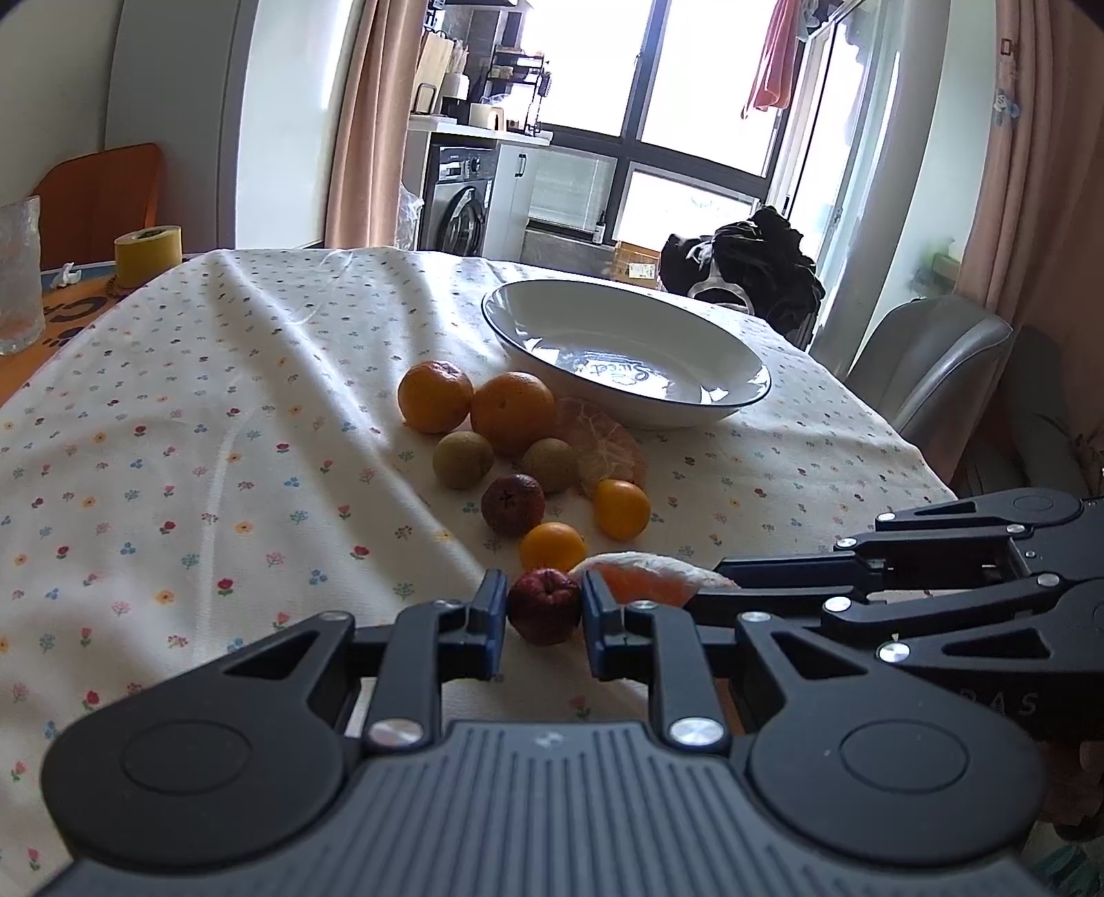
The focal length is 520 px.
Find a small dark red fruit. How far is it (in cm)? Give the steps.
Position in the image: (511, 506)
Opposite edges: (481, 505), (544, 505)
Apparent size = 544 - 481 = 63 px
Actual size ~ 2.6 cm
Depth = focal length * actual size / apparent size = 520 * 2.6 / 63 = 21.5 cm
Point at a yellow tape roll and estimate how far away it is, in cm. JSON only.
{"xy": [147, 253], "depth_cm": 37.4}
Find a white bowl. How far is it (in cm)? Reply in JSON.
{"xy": [634, 353], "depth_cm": 40.0}
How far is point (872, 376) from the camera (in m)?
1.142
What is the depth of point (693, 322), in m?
0.413
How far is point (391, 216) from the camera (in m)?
1.254
